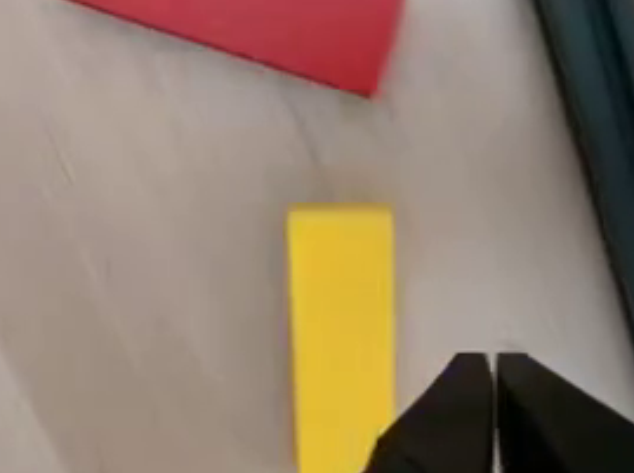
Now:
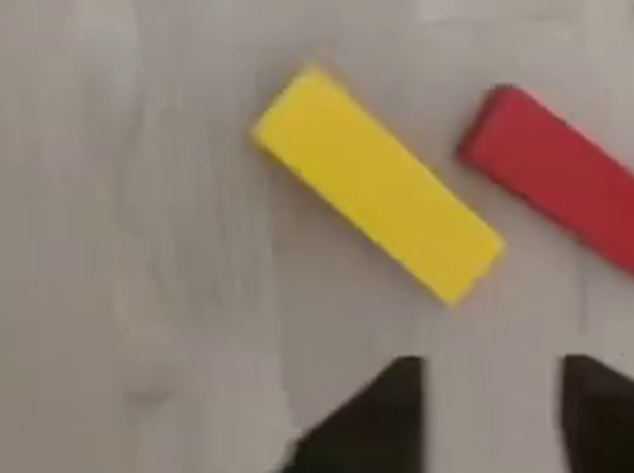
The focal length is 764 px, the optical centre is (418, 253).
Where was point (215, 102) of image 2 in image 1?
out of view
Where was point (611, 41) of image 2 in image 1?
out of view
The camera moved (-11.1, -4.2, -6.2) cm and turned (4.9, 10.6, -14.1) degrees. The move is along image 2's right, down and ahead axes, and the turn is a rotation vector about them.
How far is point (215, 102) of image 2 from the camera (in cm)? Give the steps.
Match in image 1: out of view, so can't triangulate
Estimated depth ~ 21.4 cm
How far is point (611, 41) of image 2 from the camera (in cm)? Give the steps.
Match in image 1: out of view, so can't triangulate
Estimated depth ~ 23.2 cm
